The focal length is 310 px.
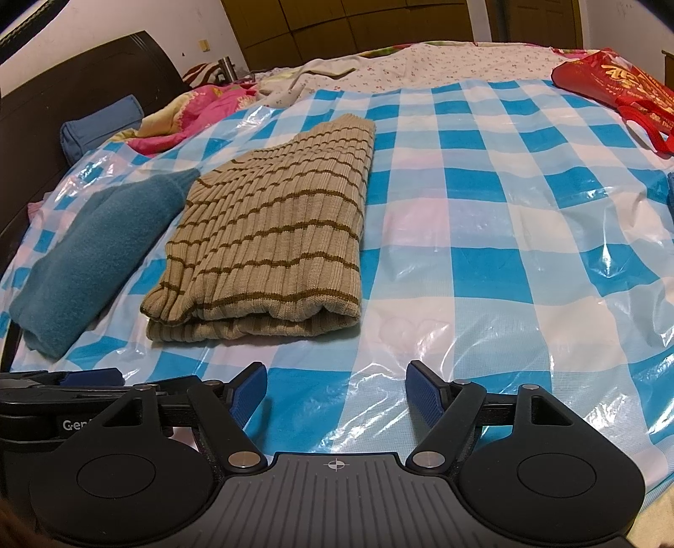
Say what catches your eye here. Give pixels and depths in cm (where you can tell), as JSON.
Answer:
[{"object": "bag", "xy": [624, 89]}, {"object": "bed sheet", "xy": [442, 68], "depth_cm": 61.1}]

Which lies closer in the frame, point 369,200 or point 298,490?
point 298,490

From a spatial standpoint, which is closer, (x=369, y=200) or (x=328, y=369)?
(x=328, y=369)

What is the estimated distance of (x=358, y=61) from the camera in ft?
2.376

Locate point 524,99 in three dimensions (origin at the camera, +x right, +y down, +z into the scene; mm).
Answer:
(294, -306, 362)

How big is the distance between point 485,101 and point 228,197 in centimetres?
41.3

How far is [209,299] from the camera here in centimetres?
20.7

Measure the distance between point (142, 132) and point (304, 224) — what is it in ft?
2.711

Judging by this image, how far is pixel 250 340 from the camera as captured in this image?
0.210 meters

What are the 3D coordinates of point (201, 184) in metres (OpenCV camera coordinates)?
(-0.151, -0.118, 0.306)

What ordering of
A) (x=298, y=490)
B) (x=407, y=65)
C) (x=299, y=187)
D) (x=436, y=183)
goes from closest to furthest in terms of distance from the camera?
1. (x=298, y=490)
2. (x=299, y=187)
3. (x=436, y=183)
4. (x=407, y=65)

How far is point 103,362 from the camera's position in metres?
0.217

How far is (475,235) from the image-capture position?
0.227m

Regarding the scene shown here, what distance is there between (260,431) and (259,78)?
135.3 centimetres

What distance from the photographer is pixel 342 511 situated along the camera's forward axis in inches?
1.72

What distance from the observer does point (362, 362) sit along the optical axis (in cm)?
17.7

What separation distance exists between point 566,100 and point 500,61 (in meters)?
0.374

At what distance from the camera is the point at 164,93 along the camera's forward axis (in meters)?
1.051
